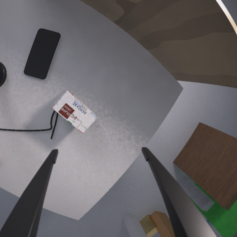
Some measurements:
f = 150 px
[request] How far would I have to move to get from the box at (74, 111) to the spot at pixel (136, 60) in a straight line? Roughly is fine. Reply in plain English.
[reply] approx 270 millimeters
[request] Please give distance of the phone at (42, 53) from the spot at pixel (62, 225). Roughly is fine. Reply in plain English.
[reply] Somewhere around 1812 millimeters.
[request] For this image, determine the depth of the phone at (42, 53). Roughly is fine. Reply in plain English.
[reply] 363 millimeters from the camera.
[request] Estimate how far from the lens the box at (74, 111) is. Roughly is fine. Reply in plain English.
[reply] Roughly 359 millimeters.
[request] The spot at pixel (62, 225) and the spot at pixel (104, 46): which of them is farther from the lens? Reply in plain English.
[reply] The spot at pixel (62, 225) is more distant.
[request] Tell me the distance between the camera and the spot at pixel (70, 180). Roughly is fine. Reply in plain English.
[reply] The spot at pixel (70, 180) sits about 509 millimeters away.
